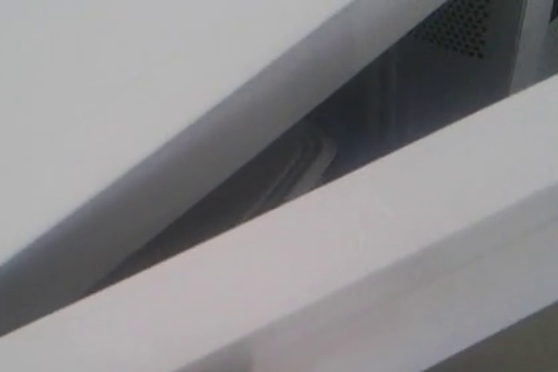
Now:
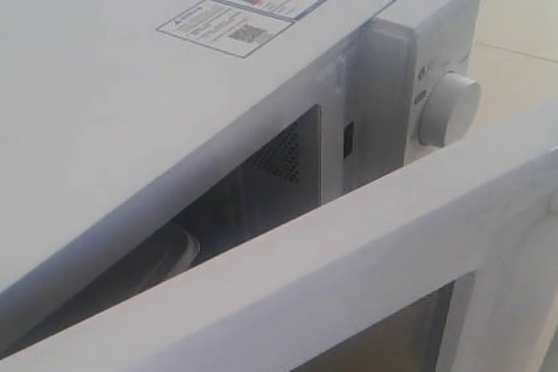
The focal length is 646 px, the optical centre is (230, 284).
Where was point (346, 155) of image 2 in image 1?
[553, 18]
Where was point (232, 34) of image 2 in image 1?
out of view
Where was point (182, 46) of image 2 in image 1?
out of view
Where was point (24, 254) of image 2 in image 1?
[129, 137]
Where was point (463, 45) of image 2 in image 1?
out of view
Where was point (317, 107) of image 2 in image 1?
out of view
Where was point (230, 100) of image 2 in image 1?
out of view
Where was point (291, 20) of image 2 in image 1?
out of view
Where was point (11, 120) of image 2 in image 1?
out of view
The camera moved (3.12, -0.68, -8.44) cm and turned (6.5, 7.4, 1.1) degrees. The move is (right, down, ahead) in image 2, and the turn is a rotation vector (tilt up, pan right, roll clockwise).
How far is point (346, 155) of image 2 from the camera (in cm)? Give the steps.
Match in image 1: (553, 18)
Lens distortion: small
Without the rotation = (553, 18) rotated by (-6.5, -7.4, -1.1) degrees = (441, 107)
Parallax in x = 441 − 346 = 95 px
Pixels from centre = 441 − 230 = 211 px
Depth = (focal length × move right − pixels from centre × move ahead) / parallax = (646 × 3.12 − 211 × (-8.44)) / 95 = (2015.52 − (-1780.84)) / 95 = 3796.36 / 95 = 40.0 cm
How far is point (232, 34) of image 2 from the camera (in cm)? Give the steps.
Match in image 1: out of view, so can't triangulate
Depth by eye ≈ 34.8 cm
